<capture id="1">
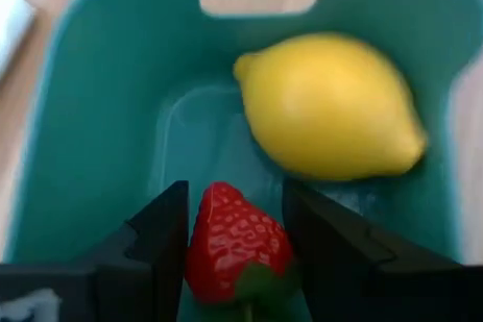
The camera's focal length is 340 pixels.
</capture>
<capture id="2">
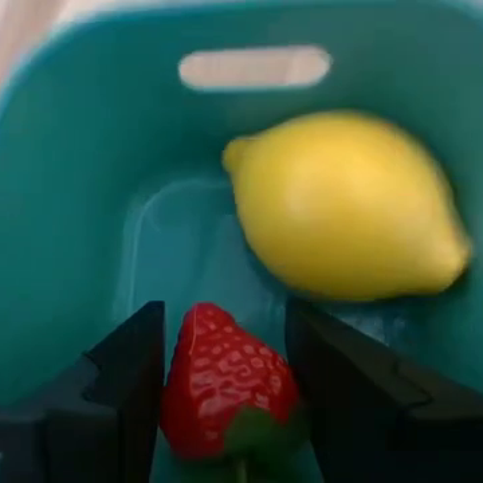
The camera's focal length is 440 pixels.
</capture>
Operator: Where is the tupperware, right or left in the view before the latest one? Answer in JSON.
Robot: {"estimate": "left"}
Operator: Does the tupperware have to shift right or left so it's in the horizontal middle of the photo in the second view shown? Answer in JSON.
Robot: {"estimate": "right"}
